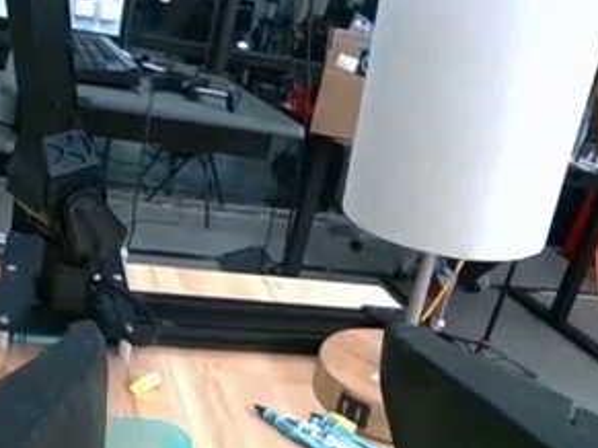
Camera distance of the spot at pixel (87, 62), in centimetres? 99.1 cm.
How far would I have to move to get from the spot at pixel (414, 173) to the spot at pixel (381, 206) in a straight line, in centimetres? 3.7 cm.
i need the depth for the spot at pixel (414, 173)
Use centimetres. 49.8 cm.
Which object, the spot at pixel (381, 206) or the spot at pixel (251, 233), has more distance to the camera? The spot at pixel (251, 233).
